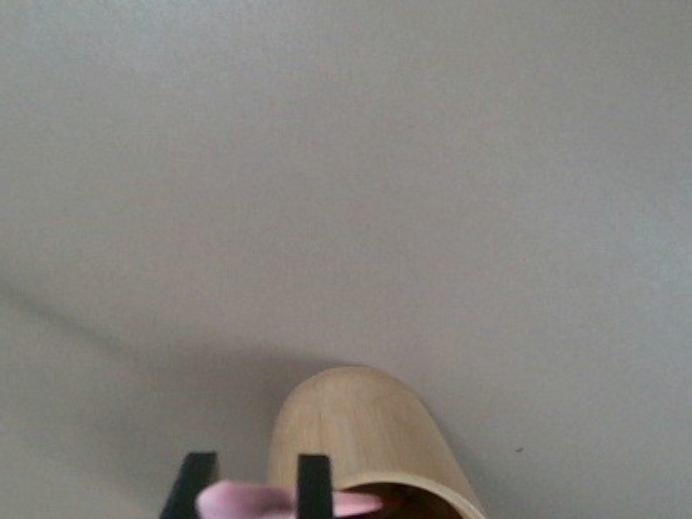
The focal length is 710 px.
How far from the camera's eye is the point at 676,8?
1.074 ft

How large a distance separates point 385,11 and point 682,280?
19.0 centimetres

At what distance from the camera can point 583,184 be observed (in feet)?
1.098

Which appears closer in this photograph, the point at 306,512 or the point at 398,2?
the point at 306,512

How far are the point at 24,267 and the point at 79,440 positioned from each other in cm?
8.7

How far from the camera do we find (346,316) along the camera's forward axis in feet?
1.100

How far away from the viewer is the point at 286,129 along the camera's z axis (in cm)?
32.3

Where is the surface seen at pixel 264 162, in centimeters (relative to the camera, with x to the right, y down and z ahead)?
(-3.8, -4.5, 32.4)

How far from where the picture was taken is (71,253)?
0.323 m

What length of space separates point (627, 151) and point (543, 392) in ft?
0.398

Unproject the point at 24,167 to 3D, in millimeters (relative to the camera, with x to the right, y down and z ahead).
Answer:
(-149, -43, 317)

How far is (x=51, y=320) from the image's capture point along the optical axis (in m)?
0.326

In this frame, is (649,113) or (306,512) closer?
(306,512)

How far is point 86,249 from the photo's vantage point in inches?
12.73

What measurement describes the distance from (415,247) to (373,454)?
126mm

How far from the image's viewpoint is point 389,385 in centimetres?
32.2

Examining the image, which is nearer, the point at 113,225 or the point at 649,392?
the point at 113,225

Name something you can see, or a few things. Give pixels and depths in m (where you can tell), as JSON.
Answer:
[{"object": "plain brown table", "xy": [304, 77], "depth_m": 0.320}, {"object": "tall brown wooden cylinder cup", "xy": [380, 485]}, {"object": "thin pink chopstick", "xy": [269, 501], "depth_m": 0.189}]
